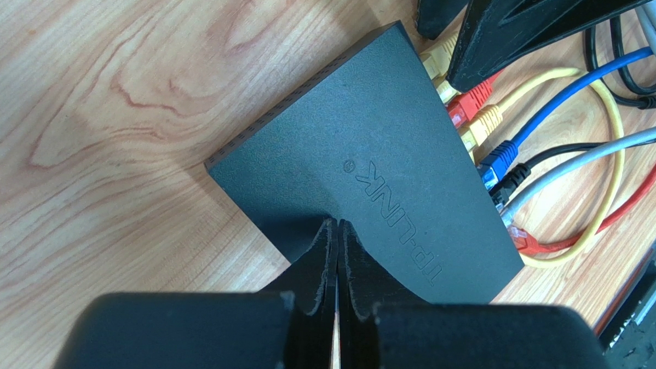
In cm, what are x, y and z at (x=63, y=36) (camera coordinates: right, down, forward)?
(-9.3, -5.2, 12.8)

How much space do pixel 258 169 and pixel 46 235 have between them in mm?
84

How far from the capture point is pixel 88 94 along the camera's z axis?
13.3 centimetres

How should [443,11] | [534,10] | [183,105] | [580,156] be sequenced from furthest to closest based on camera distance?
[580,156] → [443,11] → [183,105] → [534,10]

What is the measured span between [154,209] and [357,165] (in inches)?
3.43

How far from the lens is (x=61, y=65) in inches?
5.07

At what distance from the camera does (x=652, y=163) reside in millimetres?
286

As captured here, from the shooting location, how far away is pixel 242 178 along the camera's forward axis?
13.6 cm

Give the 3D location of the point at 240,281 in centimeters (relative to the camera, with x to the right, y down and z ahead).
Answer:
(-4.2, 4.6, 17.0)

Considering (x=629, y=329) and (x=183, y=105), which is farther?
(x=629, y=329)

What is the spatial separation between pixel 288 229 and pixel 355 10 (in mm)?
106

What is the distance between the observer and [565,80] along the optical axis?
0.227m

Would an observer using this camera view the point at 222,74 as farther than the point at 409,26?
No

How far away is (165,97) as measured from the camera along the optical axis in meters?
0.143

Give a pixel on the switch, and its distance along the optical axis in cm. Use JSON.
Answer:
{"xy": [379, 150], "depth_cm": 15.5}

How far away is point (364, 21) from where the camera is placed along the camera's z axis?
16.8cm

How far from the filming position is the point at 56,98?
13.0cm

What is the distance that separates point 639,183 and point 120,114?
370mm
